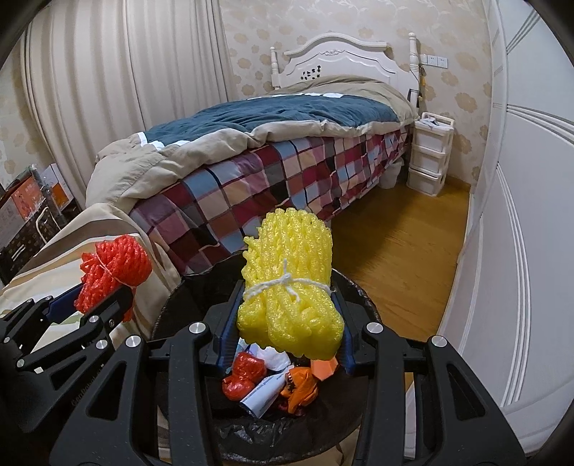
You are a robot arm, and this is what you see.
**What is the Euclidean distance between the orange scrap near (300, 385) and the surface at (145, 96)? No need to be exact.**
2174 mm

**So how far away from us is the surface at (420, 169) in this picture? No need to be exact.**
1346 mm

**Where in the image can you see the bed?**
(287, 143)

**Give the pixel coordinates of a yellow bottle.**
Not in this picture

